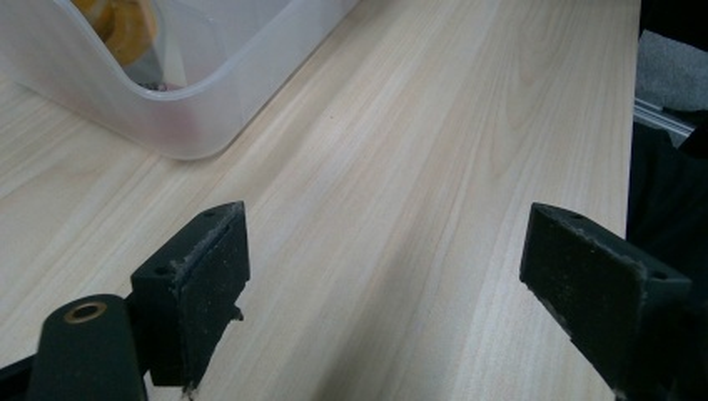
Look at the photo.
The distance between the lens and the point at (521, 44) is 25.4 centimetres.
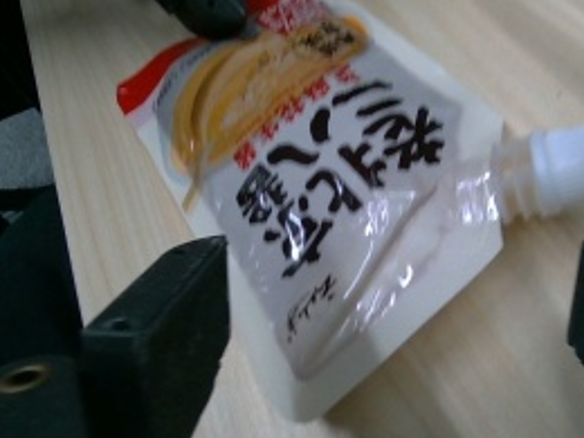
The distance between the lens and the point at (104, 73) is 22.9 centimetres.
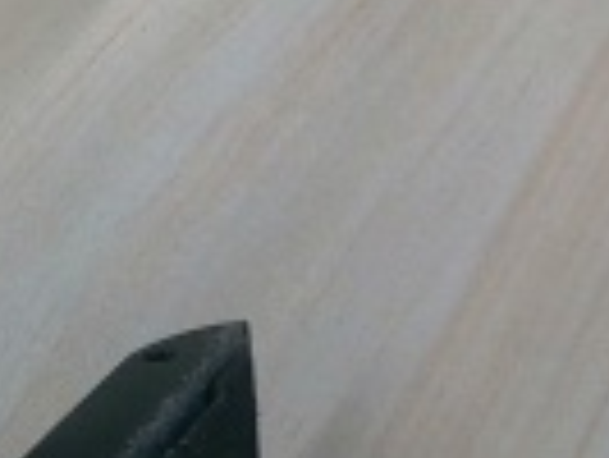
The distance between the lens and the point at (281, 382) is 12.5 centimetres.
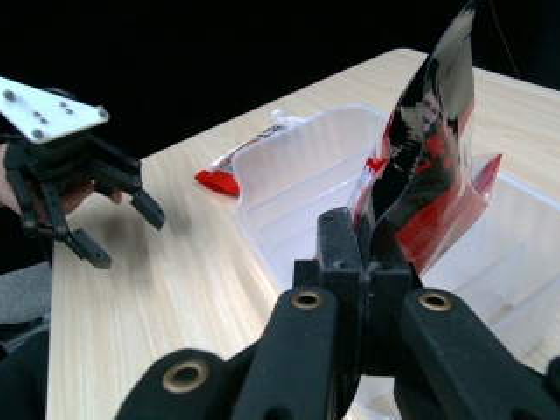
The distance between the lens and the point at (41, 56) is 82.8 centimetres.
